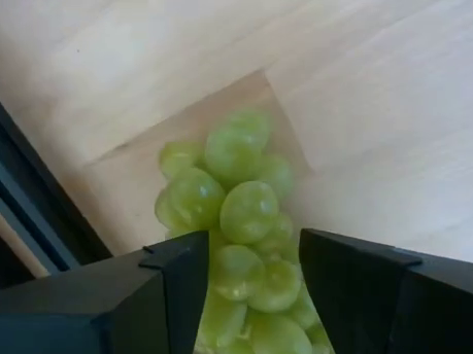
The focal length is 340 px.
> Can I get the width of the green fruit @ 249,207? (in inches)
Probably around 0.7 in.
